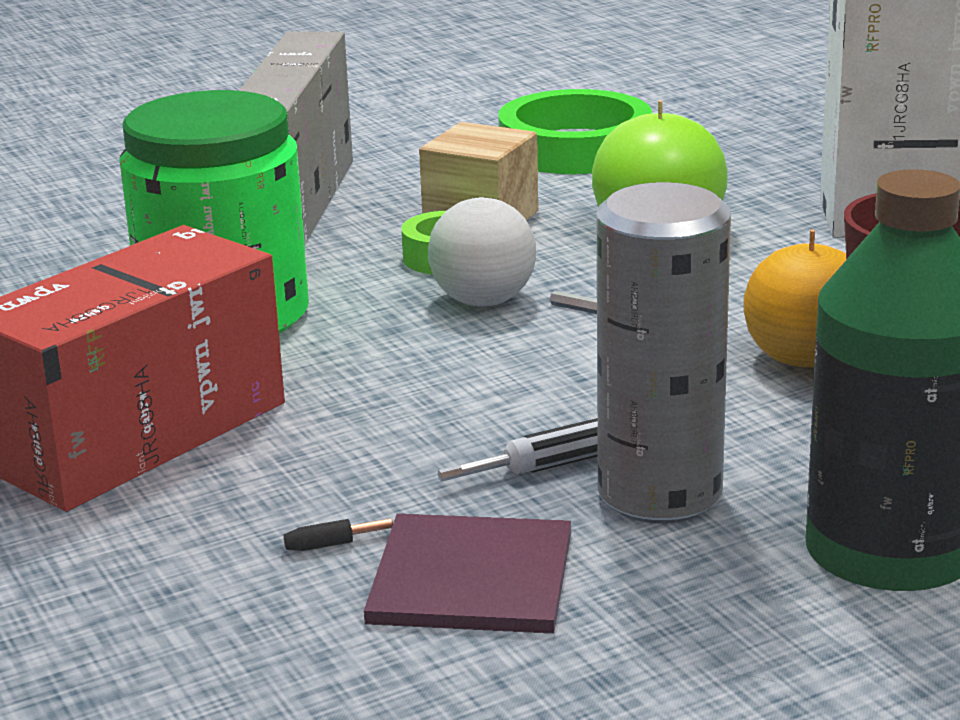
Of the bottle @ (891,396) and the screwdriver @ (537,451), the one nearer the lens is the bottle.
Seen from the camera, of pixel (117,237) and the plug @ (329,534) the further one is pixel (117,237).
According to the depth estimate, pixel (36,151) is one hundred twenty-two centimetres from the camera.
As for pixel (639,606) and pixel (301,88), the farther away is pixel (301,88).
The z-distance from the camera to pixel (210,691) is sixty-seven centimetres.
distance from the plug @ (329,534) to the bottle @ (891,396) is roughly twenty-three centimetres
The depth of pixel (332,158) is one hundred twelve centimetres.
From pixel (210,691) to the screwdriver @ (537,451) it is twenty centimetres.
